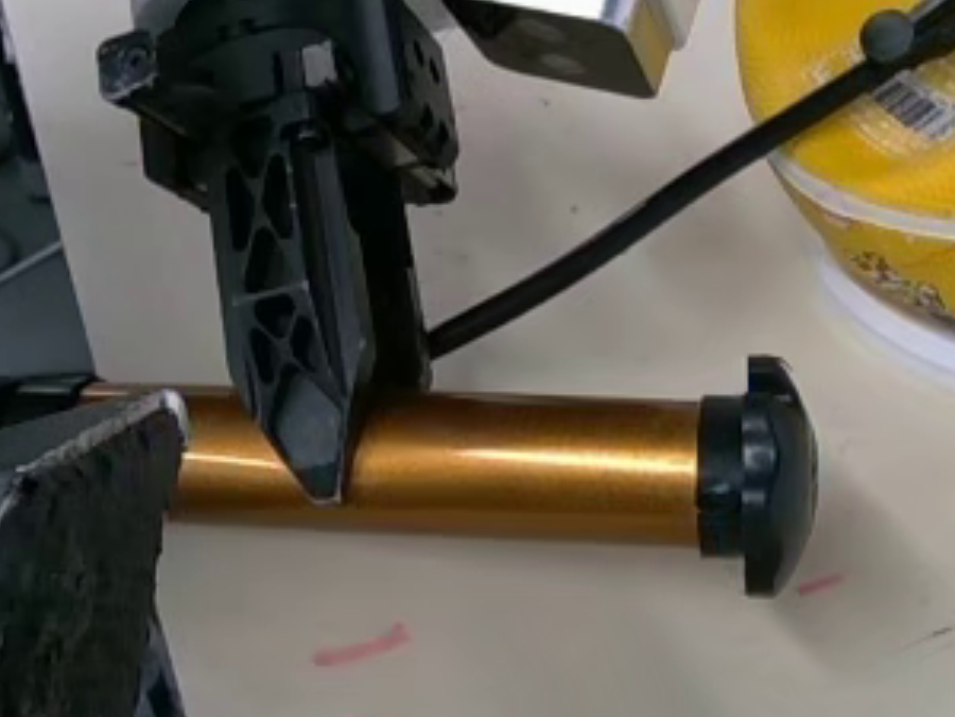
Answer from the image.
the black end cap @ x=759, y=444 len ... 1.8 inches.
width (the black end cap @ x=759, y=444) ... 0.9 inches.
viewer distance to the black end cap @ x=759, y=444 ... 9.0 inches.
